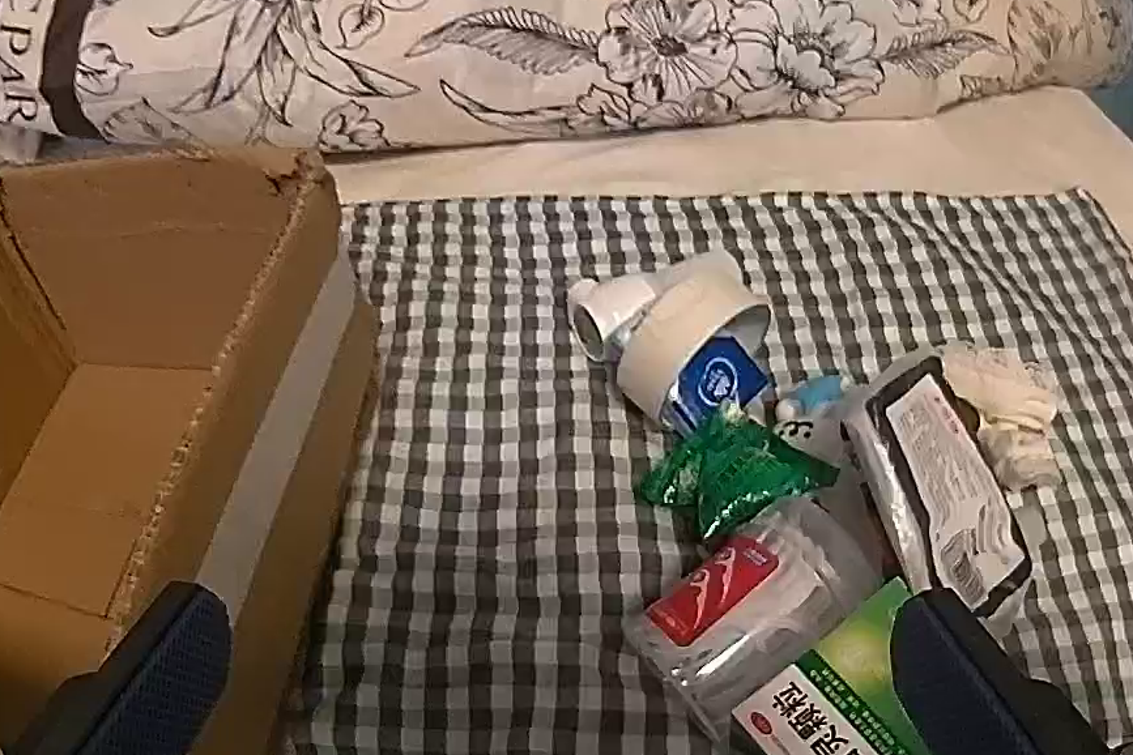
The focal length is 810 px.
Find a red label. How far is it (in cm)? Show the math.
Location: (745, 562)
Opposite edges: (662, 631), (765, 546)
Apparent span = sqrt((765 - 662)**2 + (631 - 546)**2) = 134 px
Physical span ~ 5.0 cm
Depth = focal length * physical span / apparent span = 810 * 5.0 / 134 = 30.2 cm
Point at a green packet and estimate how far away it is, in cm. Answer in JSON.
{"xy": [731, 468], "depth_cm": 34.9}
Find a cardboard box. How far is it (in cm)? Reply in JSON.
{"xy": [106, 384], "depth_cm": 43.4}
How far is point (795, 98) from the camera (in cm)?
58.6
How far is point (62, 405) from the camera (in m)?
0.42
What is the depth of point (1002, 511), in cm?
31.9
